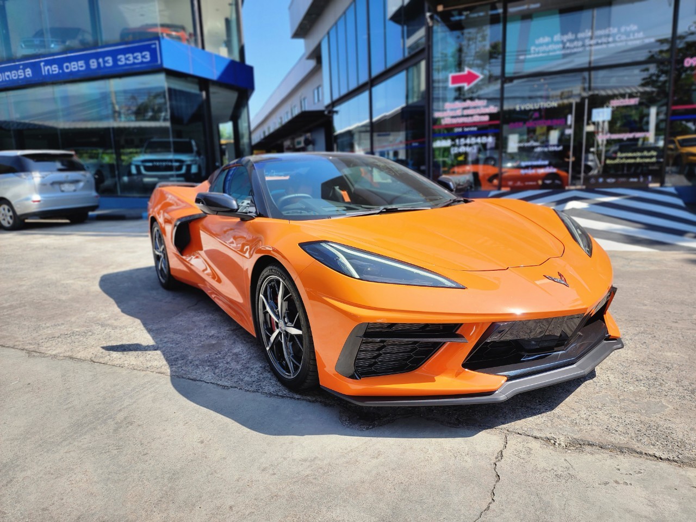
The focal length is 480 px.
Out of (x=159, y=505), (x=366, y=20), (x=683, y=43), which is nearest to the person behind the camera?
(x=159, y=505)

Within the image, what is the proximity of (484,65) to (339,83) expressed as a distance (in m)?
9.56

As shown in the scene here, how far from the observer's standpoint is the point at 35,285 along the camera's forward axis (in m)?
5.12

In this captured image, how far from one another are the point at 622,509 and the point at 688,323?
2219 mm

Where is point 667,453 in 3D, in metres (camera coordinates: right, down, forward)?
(1.24, 0.75, 1.85)

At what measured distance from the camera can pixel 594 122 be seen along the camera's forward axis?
10398 millimetres

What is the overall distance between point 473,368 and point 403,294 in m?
0.44

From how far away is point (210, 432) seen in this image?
7.08ft

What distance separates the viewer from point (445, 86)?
11703 mm

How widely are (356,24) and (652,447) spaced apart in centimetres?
1760

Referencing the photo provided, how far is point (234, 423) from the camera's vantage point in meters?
2.22

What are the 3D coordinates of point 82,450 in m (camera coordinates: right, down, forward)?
(-1.15, 0.82, 2.06)

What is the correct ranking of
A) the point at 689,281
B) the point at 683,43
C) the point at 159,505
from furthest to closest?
1. the point at 683,43
2. the point at 689,281
3. the point at 159,505

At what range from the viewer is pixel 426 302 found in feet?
6.40

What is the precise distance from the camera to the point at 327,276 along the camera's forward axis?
211 cm

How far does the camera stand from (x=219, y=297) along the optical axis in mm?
3457

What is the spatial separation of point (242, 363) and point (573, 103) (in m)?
10.3

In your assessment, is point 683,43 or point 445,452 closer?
point 445,452

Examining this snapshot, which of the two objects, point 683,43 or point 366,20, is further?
point 366,20

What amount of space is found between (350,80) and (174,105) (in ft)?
22.4

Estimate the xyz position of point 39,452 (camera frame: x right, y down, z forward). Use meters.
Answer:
(-1.34, 0.83, 2.06)

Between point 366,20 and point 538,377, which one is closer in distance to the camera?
point 538,377

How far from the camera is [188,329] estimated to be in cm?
359
